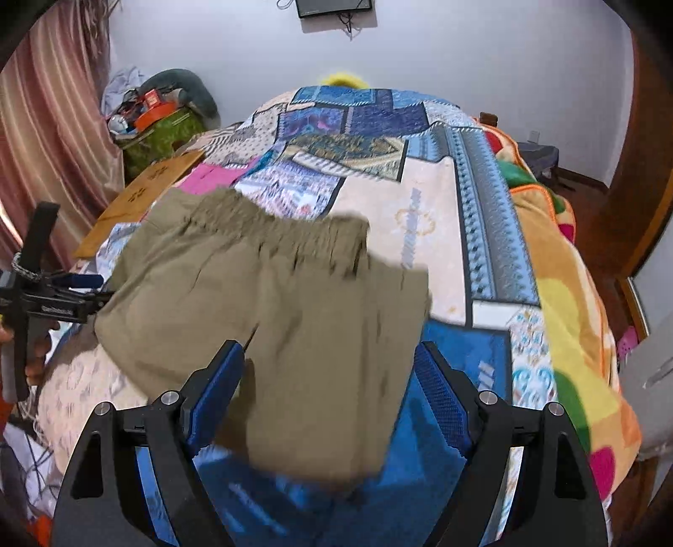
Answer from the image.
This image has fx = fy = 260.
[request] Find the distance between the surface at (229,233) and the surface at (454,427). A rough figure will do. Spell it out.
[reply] seven inches
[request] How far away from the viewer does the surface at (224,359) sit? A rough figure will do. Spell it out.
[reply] four inches
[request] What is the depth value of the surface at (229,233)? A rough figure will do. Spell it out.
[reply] seven inches
